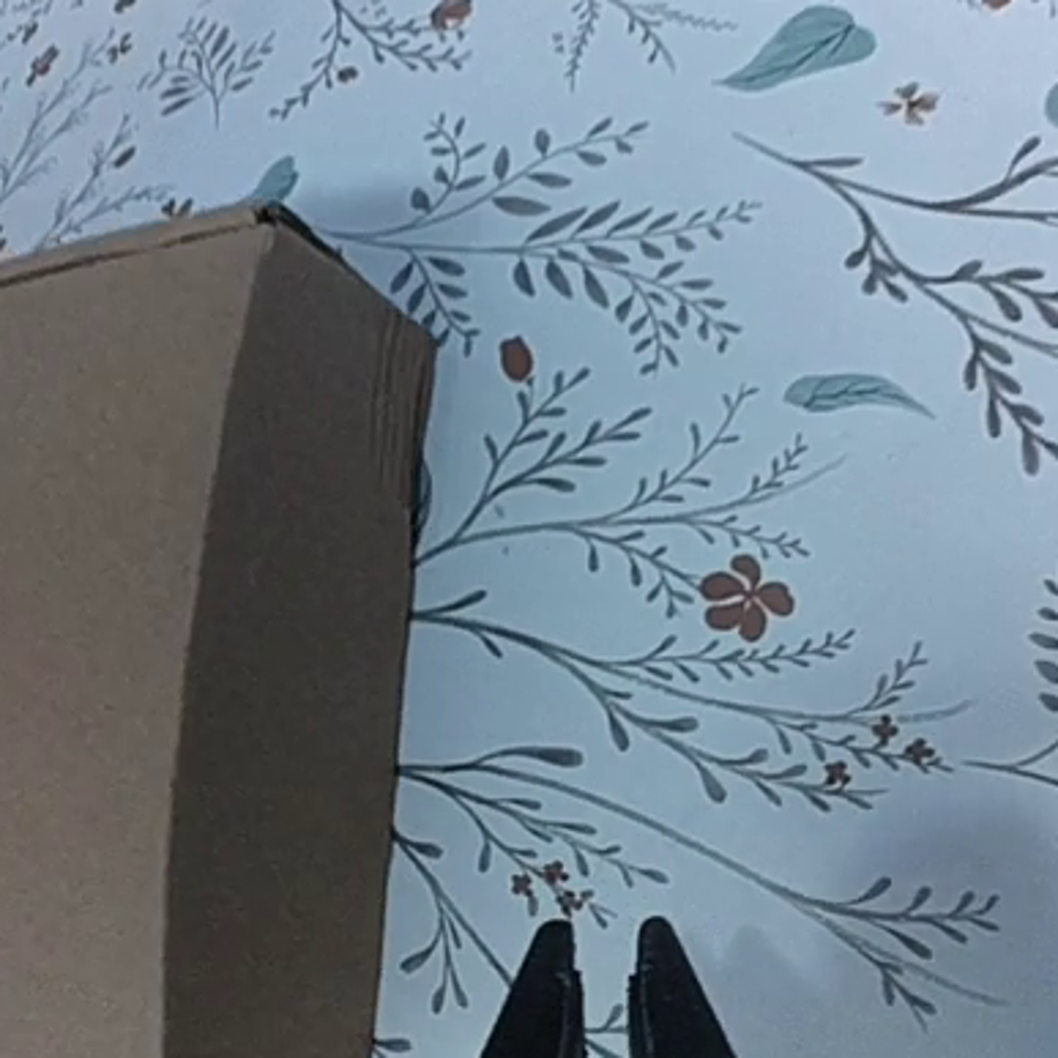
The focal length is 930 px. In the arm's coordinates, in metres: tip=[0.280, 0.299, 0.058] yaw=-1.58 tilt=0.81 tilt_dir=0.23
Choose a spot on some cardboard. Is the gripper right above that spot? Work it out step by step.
Cardboard: pixel (127, 780)
Spot straight below the gripper: (600, 956)
Gap right in the image ~ -0.065 m
Gap up in the image ~ 0.018 m
Image right, in the arm's axes = (cos(yaw), sin(yaw)) = (cos(-1.58), sin(-1.58)) = (-0.009, -1.000)
Image up, in the arm's axes = (-sin(yaw), cos(yaw)) = (1.000, -0.009)
Move = gap right * image right + gap up * image up = -0.065 * (-0.009, -1.000) + 0.018 * (1.000, -0.009) = (0.019, 0.065) m
Goal = tip + move = (0.280, 0.299) + (0.019, 0.065) = (0.299, 0.364) m
Length of the move = sqrt(0.019**2 + 0.065**2) = 0.068 m
Lined up (within 0.02 m)? 0.068 >= 0.02, so no
